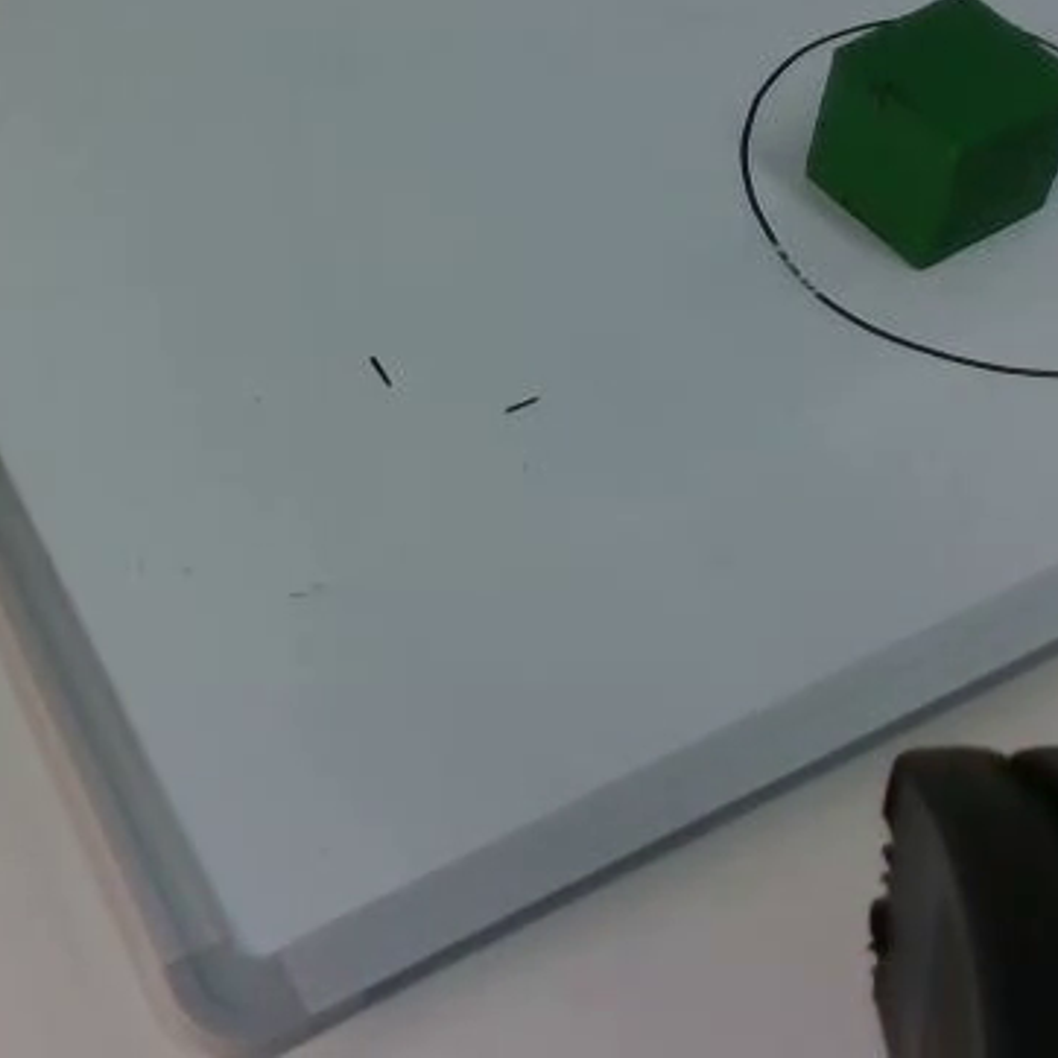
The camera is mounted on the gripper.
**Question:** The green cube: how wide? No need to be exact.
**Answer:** 0.08 m

